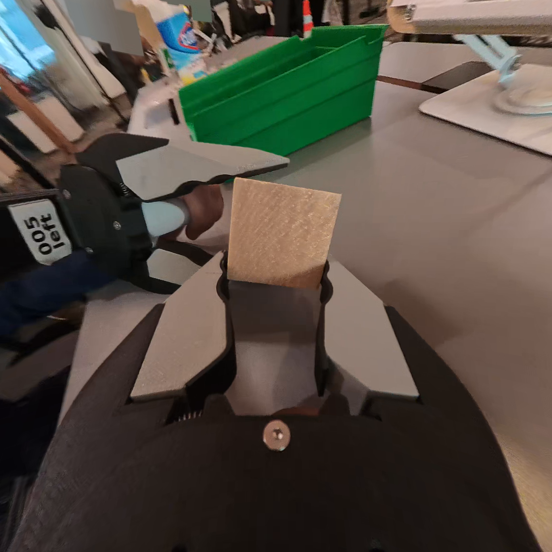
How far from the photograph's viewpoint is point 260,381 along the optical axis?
0.571 ft

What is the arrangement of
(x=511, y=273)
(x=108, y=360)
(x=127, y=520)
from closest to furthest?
(x=127, y=520), (x=108, y=360), (x=511, y=273)

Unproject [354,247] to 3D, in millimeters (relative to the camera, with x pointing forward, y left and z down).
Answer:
(228, -77, -28)

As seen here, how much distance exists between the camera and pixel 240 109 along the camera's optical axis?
299 millimetres

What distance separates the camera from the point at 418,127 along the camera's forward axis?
0.32m

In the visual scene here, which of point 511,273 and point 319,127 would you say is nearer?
point 511,273

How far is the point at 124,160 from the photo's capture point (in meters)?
0.14

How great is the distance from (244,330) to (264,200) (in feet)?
0.42

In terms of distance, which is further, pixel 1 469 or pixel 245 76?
pixel 245 76

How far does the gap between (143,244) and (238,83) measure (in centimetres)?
43.9

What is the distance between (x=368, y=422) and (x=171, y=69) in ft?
6.83

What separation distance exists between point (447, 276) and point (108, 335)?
324 millimetres

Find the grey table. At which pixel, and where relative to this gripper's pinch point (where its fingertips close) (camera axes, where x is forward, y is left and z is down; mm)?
(418,209), offset (82, -145, -53)

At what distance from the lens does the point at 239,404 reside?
0.17 m

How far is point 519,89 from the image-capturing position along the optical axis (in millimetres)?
291

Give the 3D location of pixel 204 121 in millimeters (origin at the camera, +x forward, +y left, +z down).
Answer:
(295, 91, -196)

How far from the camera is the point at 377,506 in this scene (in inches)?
1.60

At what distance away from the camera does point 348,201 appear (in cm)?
27.0

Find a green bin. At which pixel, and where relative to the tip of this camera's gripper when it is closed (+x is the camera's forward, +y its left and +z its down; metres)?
(283,98), offset (0.157, -0.011, -0.223)

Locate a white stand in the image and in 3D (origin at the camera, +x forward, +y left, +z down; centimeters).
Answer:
[492, 119], at (28.2, -26.5, -19.1)
